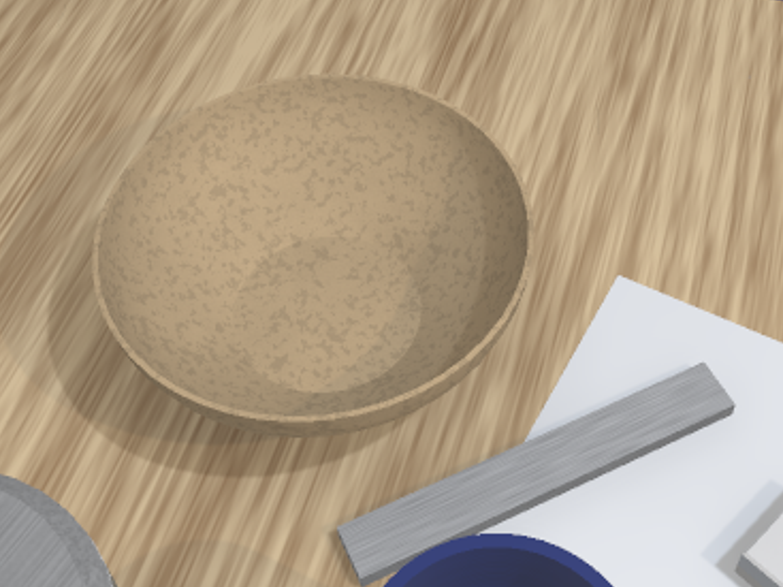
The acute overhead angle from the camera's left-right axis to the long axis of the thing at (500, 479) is 24 degrees.
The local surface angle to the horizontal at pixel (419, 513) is 0 degrees.
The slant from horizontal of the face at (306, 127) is 60 degrees.
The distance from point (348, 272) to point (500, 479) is 82 millimetres.
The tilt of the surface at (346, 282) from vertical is 90 degrees.
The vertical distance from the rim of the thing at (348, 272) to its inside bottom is 39 millimetres.
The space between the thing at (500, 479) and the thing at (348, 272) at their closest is 21 millimetres.
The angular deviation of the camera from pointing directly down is 36 degrees.
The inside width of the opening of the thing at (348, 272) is 116 millimetres.
